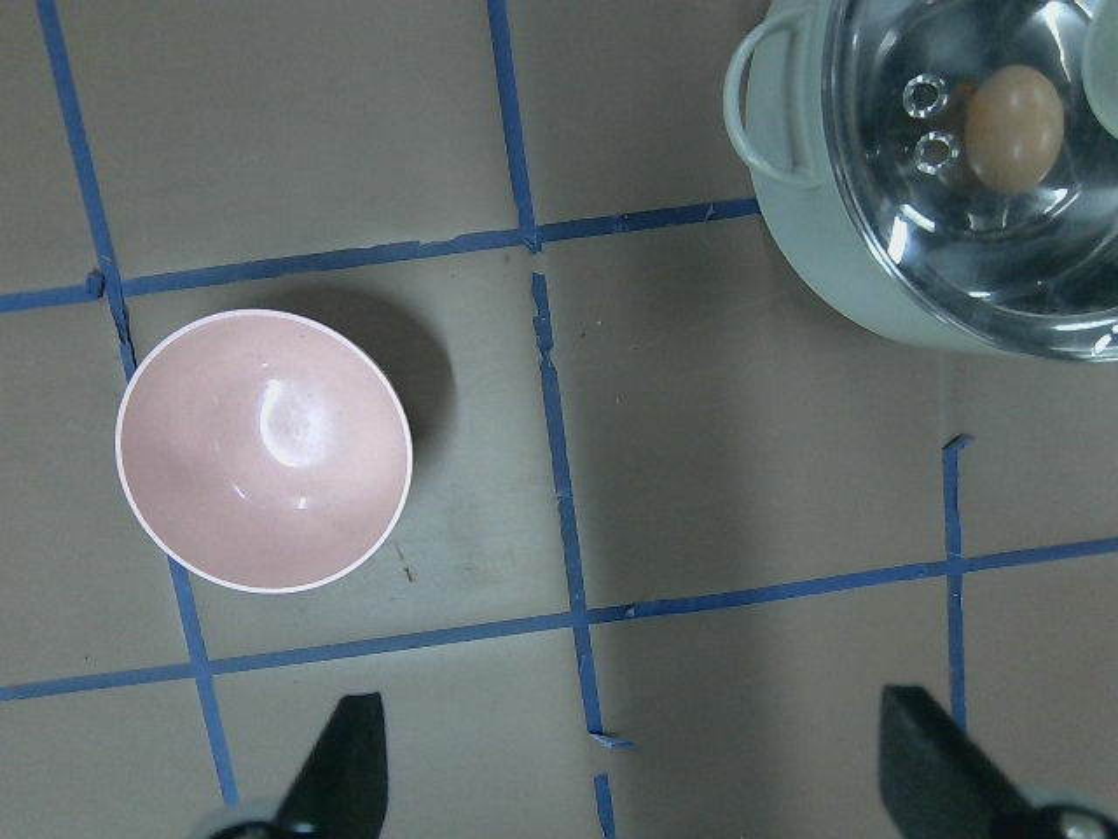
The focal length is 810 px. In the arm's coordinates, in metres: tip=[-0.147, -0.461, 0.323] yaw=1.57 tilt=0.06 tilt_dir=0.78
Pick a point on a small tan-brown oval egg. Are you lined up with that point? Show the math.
Small tan-brown oval egg: at (1015, 112)
Spot straight below the gripper: (565, 434)
Gap right in the picture: about 0.214 m
Gap up in the picture: about 0.163 m
Picture right, in the arm's axes = (cos(yaw), sin(yaw)) = (cos(1.57), sin(1.57)) = (0.001, 1.000)
Picture up, in the arm's axes = (-sin(yaw), cos(yaw)) = (-1.000, 0.001)
Move = gap right * picture right + gap up * picture up = 0.214 * (0.001, 1.000) + 0.163 * (-1.000, 0.001) = (-0.163, 0.214) m
New position = tip + move = (-0.147, -0.461) + (-0.163, 0.214) = (-0.310, -0.247) m
Length of the move = sqrt((-0.163)^2 + 0.214^2) = 0.269 m
Lined up (within 0.02 m)? 0.269 >= 0.02, so no
